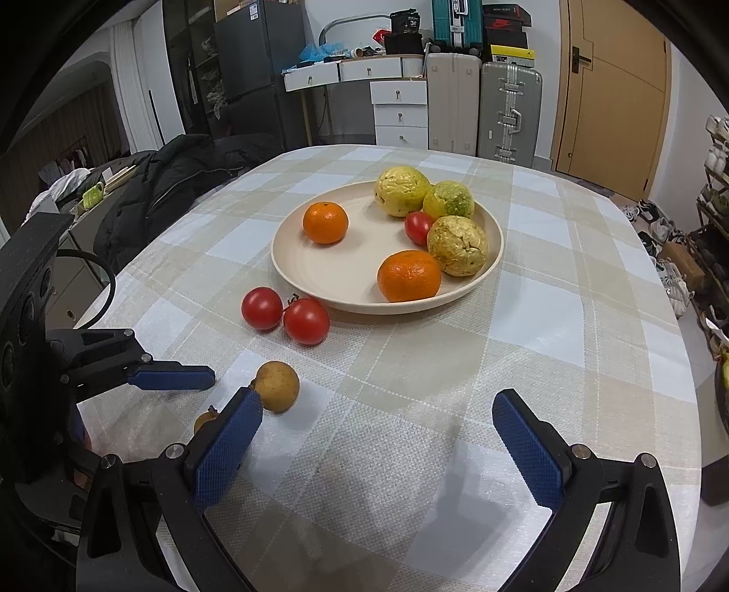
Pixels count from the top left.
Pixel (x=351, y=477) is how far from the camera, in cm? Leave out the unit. 12.5
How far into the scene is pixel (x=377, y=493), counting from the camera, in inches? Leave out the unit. 4.7
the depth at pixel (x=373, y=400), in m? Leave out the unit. 0.154
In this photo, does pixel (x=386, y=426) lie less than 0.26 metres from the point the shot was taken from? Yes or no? yes
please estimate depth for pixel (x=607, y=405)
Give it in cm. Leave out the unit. 13.1
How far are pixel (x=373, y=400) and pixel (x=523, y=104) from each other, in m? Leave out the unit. 1.709
